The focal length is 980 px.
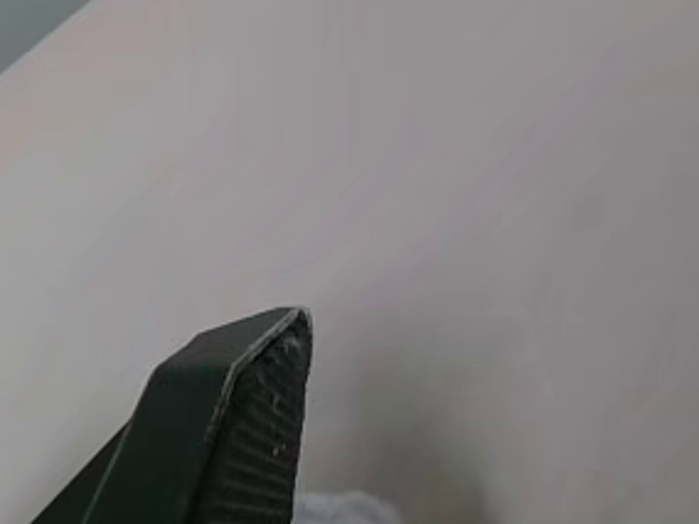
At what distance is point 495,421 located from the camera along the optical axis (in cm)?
18.0

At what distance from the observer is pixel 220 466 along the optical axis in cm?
7.2

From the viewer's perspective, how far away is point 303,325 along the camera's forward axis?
10.5 cm

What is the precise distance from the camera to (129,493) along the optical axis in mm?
68

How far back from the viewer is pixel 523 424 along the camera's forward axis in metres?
0.17

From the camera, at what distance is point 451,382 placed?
19.5cm

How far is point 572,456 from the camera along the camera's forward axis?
0.535 feet

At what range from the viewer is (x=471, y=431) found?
182mm

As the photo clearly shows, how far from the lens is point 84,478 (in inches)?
2.84

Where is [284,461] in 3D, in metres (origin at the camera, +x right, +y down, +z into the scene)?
(-0.006, 0.018, 0.091)
